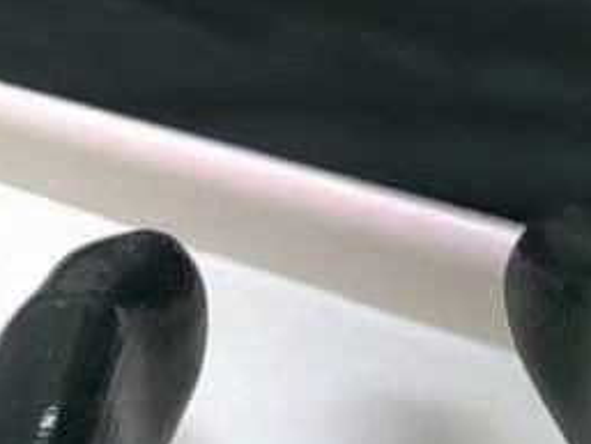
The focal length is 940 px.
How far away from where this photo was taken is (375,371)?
0.463 ft

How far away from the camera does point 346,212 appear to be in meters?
0.15

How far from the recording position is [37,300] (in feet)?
0.26

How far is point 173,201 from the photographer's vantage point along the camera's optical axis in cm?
16.7

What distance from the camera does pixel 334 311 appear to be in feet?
0.50

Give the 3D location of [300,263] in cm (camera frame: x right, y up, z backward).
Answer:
(0.1, -0.7, -15.8)

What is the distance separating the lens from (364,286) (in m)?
0.15

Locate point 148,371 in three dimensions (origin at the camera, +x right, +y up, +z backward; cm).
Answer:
(-1.3, -1.3, -8.2)

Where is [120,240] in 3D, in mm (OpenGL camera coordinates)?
(-18, -2, -95)

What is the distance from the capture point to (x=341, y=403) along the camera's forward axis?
138mm

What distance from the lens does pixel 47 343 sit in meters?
0.07

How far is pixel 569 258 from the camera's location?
8.9 cm
